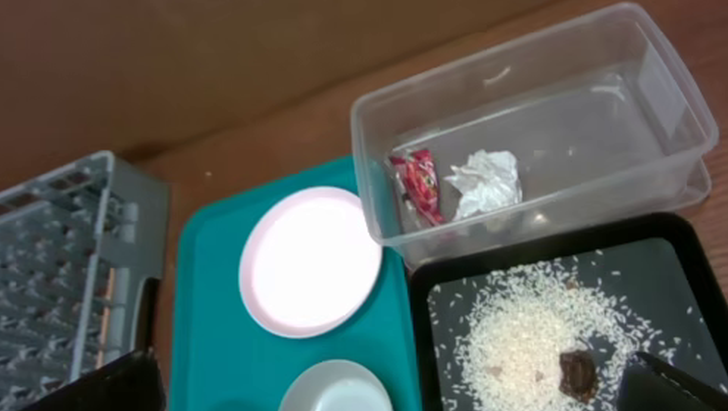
**What's the camera depth reading for the spot at pixel (x=521, y=220) (metres)? No need to be exact. Tell me briefly.**
Approximately 0.43 m.

**Is the spot at pixel (x=602, y=282) or is the spot at pixel (x=0, y=150) the farther one from the camera? Tell me briefly.**
Probably the spot at pixel (x=0, y=150).

**dist the spot at pixel (x=602, y=282) to the spot at pixel (x=521, y=220) (metres)? No need to be exact. Answer in a sentence.**
It comes to 0.11 m.

**How far away does the spot at pixel (x=286, y=171) sit from the point where this was shot (metres)? No need to be exact. Tell me briefly.**
0.68 m or so.

**What's the range from the camera to the spot at pixel (x=27, y=125) (metres)? No need to be exact. Tell me briefly.**
0.71 m, roughly.

**Tell me whether the spot at pixel (x=414, y=103) is closer to the camera than the spot at pixel (x=689, y=295). Yes or no?**
no

